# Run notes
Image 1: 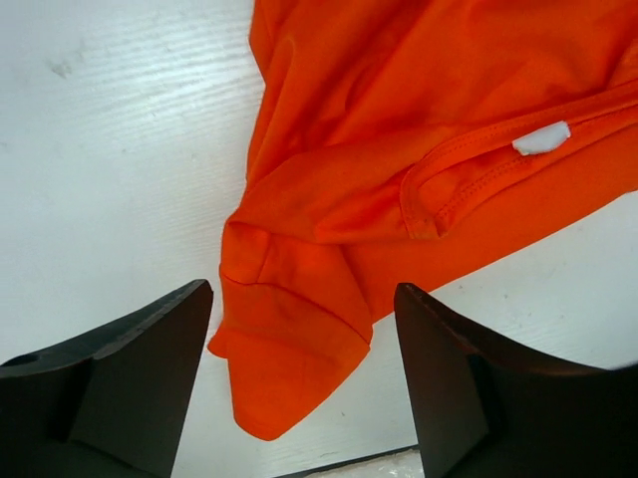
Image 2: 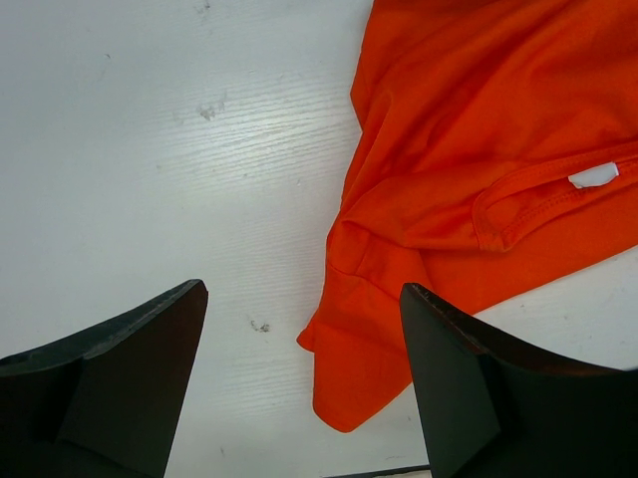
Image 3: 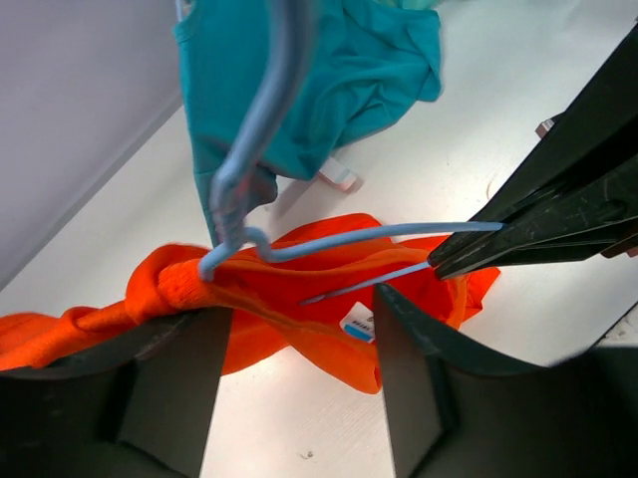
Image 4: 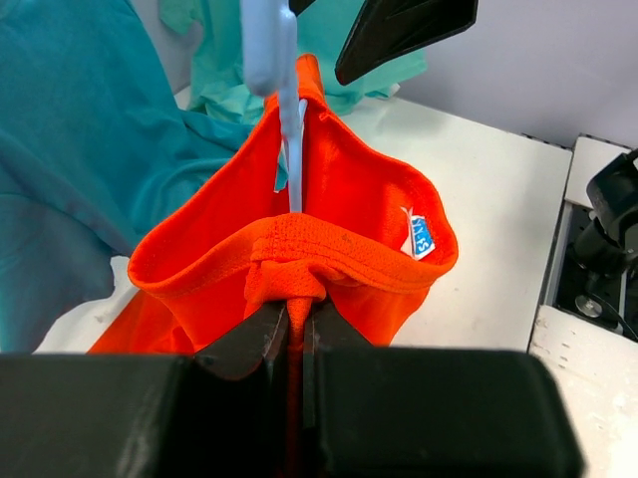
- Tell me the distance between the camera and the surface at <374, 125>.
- approximately 69.6 cm
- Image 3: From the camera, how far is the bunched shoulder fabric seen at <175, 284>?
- approximately 10.6 cm
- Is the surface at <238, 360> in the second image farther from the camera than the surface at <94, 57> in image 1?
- yep
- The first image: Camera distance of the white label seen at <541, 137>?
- approximately 21.5 cm
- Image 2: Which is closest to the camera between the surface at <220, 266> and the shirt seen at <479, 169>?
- the shirt seen at <479, 169>
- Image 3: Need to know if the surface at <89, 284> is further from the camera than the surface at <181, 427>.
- yep
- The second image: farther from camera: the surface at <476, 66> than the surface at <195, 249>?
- nope
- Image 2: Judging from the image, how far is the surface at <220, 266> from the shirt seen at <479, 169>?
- approximately 21.5 cm
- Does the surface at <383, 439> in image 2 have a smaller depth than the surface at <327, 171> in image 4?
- nope
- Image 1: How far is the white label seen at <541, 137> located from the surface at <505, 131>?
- approximately 1.9 cm
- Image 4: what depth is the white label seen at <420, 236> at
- approximately 19.6 cm
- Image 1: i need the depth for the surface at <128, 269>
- approximately 26.9 cm
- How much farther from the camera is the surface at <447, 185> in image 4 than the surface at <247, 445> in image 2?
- 26.2 cm
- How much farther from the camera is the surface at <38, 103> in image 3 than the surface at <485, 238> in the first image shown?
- 28.4 cm
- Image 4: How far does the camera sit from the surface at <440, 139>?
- approximately 67.1 cm
